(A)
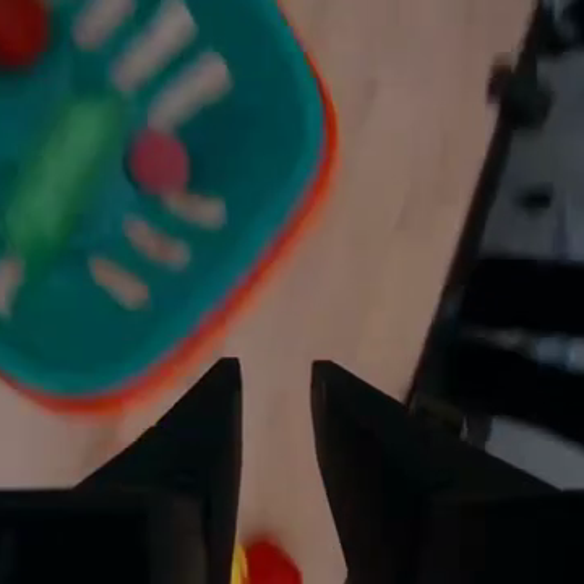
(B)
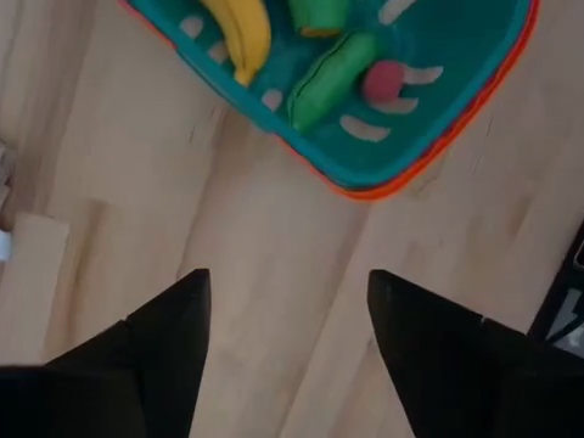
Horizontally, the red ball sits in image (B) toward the right.
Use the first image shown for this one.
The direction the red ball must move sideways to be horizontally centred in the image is right.
